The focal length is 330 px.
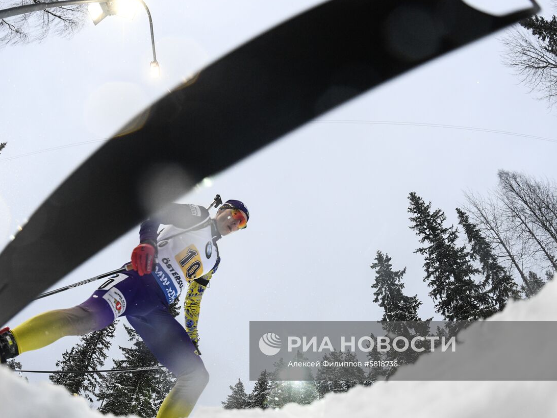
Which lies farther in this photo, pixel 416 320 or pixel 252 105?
pixel 416 320

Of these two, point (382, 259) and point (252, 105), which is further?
point (382, 259)

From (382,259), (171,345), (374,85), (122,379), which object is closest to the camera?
(171,345)

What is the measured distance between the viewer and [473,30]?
4.00 metres

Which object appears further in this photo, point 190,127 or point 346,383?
point 346,383

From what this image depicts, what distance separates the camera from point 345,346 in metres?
7.48

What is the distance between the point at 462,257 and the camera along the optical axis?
14.8 m

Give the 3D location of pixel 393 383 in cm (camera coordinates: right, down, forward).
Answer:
(25, 39, 78)

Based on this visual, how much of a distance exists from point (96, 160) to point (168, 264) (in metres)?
1.28

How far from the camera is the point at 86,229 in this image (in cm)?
277

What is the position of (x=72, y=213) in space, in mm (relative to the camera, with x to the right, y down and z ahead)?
(-1824, 39, 2802)

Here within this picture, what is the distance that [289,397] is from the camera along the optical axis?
1686cm

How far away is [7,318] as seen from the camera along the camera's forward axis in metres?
2.31

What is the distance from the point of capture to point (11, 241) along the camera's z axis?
2.68 metres

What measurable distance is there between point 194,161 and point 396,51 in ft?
8.53

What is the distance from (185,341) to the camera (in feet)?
7.09

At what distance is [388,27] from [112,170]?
3.48 metres

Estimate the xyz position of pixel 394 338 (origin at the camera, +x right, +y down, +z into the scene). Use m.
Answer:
(4.89, 5.53, 15.03)

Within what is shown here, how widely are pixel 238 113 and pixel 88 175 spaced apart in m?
1.76

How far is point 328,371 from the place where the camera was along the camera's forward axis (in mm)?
21160

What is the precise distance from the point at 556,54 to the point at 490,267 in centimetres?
914

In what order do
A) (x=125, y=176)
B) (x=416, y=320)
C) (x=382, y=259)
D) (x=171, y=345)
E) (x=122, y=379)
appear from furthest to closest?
(x=382, y=259)
(x=416, y=320)
(x=122, y=379)
(x=125, y=176)
(x=171, y=345)

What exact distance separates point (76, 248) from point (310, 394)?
1629 cm
